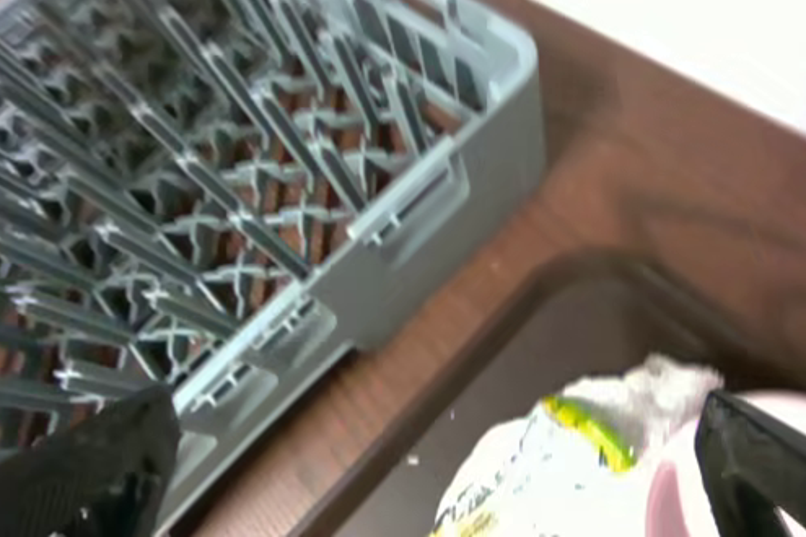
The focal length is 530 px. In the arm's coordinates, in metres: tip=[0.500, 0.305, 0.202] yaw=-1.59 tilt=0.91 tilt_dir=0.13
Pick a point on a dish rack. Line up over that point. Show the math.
Dish rack: at (230, 129)
Spot straight below the gripper: (500, 479)
Gap right in the picture ≈ -0.184 m
Gap up in the picture ≈ 0.235 m
Picture right, in the arm's axes = (cos(yaw), sin(yaw)) = (cos(-1.59), sin(-1.59)) = (-0.019, -1.000)
Picture up, in the arm's axes = (-sin(yaw), cos(yaw)) = (1.000, -0.019)
Move = gap right * picture right + gap up * picture up = -0.184 * (-0.019, -1.000) + 0.235 * (1.000, -0.019) = (0.238, 0.180) m
Goal = tip + move = (0.500, 0.305) + (0.238, 0.180) = (0.738, 0.485) m
Length of the move = sqrt(0.238^2 + 0.180^2) = 0.298 m
Lined up to begin with (within 0.02 m)? 0.298 >= 0.02, so no
